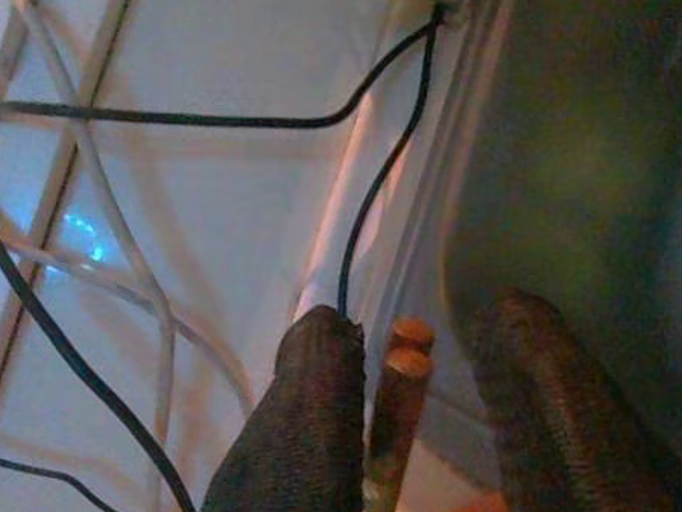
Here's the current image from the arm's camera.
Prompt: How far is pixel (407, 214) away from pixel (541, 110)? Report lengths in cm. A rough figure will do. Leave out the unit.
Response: 11

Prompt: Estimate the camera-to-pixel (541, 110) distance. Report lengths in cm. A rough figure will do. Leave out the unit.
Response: 36

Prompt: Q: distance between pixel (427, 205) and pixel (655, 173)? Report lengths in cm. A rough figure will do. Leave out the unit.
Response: 14

